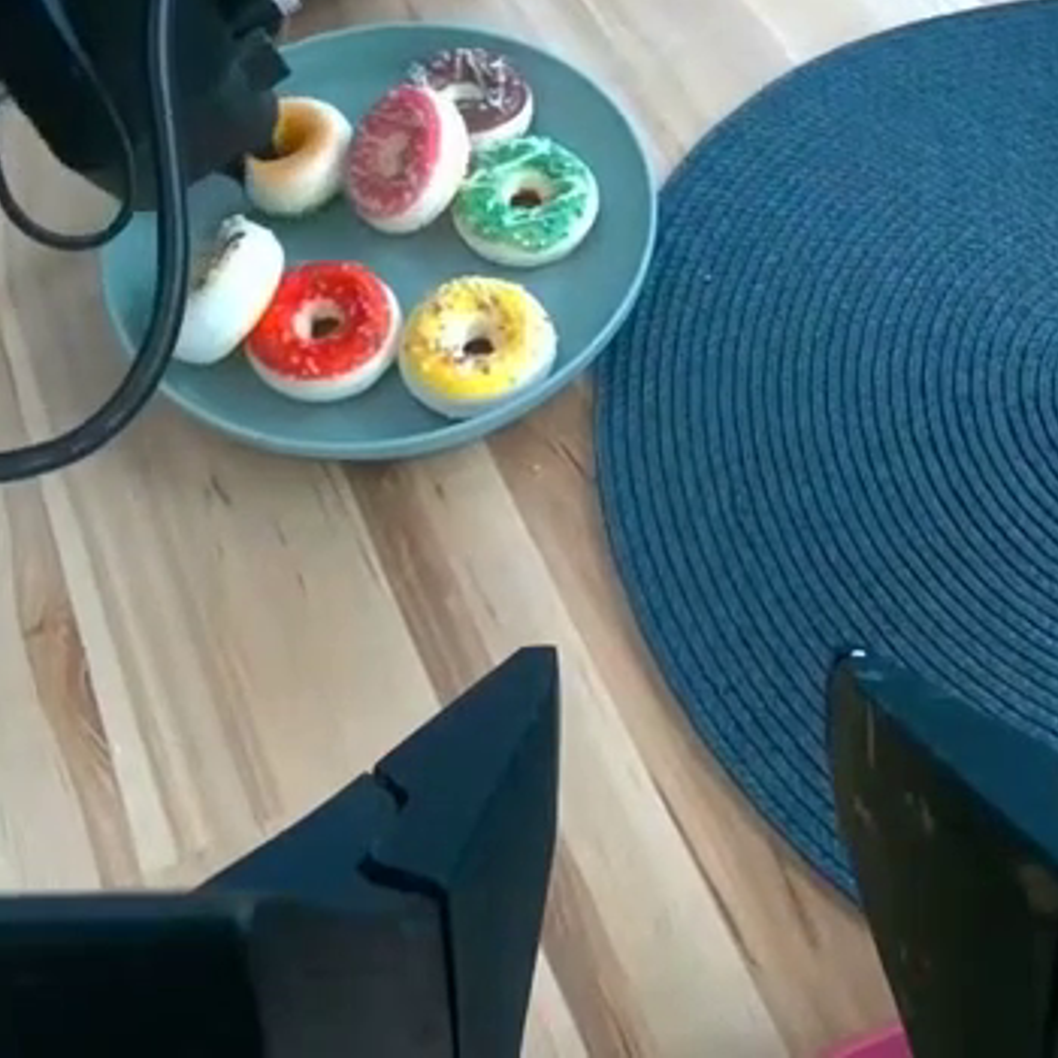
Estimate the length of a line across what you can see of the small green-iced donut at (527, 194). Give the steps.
True span ≈ 4.6 cm
Edge pixels: (465, 176), (587, 229)
Span in pixels = √((587 − 465)² + (229 − 176)²) = 133 px
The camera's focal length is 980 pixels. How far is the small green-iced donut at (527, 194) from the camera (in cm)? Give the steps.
Depth = focal length × true span / span in pixels = 980 × 4.6 / 133 = 33.9 cm
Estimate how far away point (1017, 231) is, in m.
0.343
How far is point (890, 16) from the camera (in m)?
0.395
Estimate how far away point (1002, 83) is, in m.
0.374
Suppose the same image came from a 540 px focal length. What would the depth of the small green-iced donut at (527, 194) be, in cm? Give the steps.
Depth = focal length × true span / span in pixels = 540 × 4.6 / 133 = 18.7 cm
